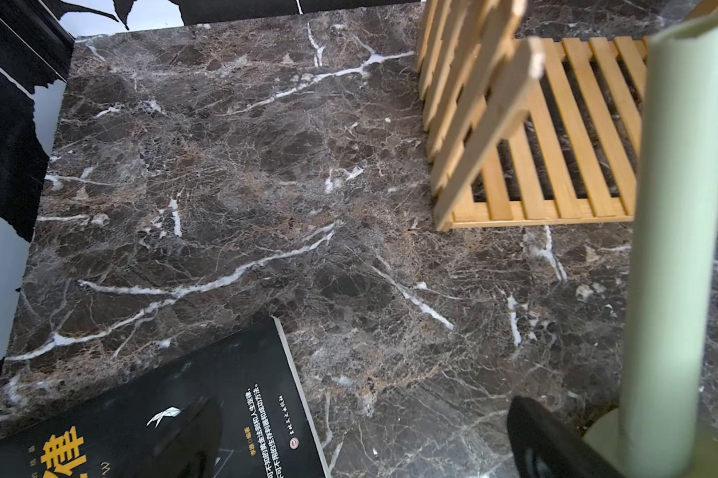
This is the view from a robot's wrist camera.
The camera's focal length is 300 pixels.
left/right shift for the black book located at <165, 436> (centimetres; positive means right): -5.0
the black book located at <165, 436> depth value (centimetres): 7.6
